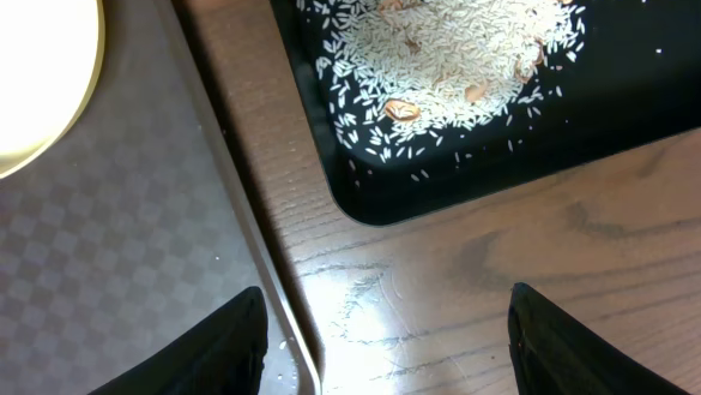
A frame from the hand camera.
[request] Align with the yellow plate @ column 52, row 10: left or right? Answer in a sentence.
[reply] The yellow plate @ column 52, row 10 lies to the gripper's left.
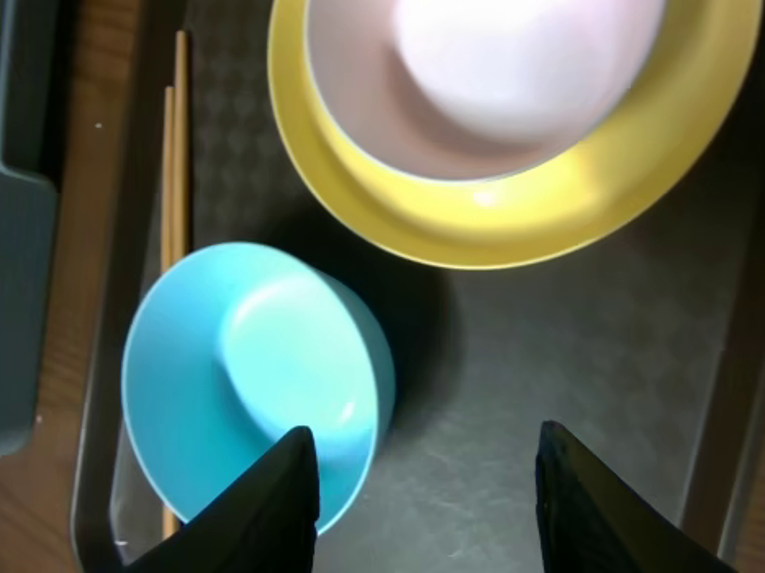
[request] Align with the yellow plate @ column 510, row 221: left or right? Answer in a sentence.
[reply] The yellow plate @ column 510, row 221 lies to the gripper's right.
